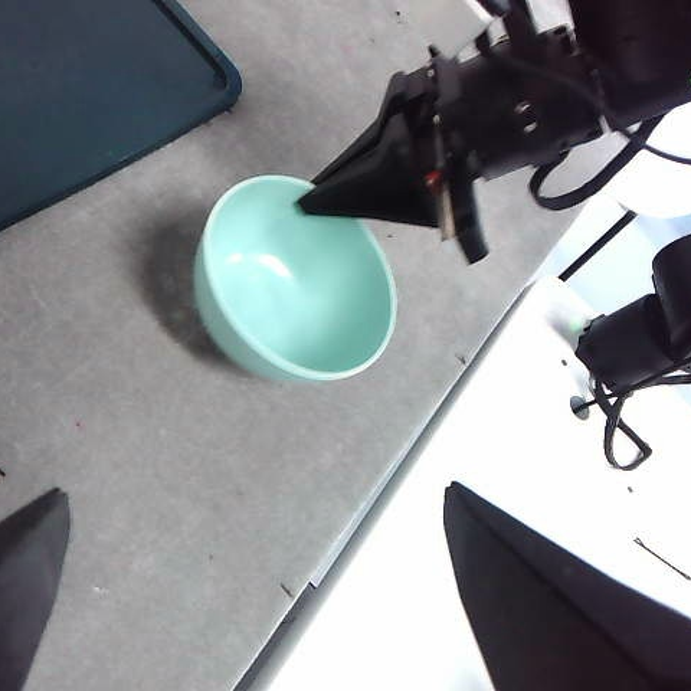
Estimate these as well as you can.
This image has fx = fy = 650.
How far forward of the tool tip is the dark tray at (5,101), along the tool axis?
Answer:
Still 31.1 centimetres.
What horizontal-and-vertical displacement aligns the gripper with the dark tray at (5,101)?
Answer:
I'd say 15.1 centimetres to the left and 7.1 centimetres up.
